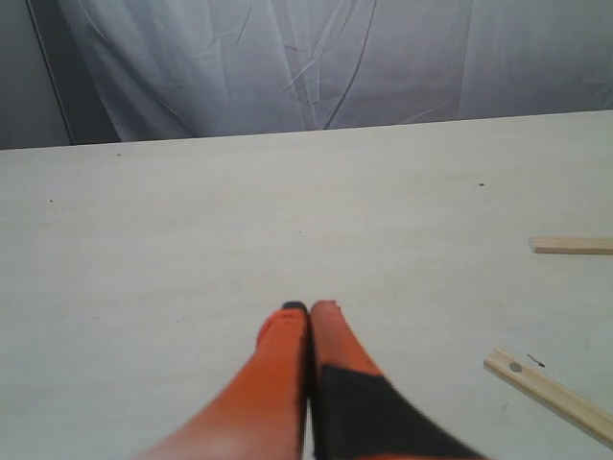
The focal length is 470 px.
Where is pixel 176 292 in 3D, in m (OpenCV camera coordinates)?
(-0.110, 0.052, 0.400)

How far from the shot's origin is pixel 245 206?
0.516 metres

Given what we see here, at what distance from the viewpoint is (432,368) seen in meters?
0.333

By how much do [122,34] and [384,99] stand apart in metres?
0.442

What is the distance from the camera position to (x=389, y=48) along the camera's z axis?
0.753m

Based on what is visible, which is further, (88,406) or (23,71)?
(23,71)

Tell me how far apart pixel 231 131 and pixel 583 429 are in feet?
2.243

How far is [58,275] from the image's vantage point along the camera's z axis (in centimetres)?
42.3

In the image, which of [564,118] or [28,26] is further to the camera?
[28,26]

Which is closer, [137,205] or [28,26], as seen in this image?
[137,205]

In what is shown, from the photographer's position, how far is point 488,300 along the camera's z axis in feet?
1.279

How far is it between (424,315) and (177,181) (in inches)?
13.25

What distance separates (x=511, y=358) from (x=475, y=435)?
7.1cm

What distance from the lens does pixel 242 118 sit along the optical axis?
0.811 metres

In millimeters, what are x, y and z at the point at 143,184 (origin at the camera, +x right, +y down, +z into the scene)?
(-193, -54, 559)

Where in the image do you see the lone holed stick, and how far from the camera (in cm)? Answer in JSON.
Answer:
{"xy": [551, 394], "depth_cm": 31.4}

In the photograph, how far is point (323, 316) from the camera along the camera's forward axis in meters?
0.107

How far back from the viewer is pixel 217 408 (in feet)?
0.238
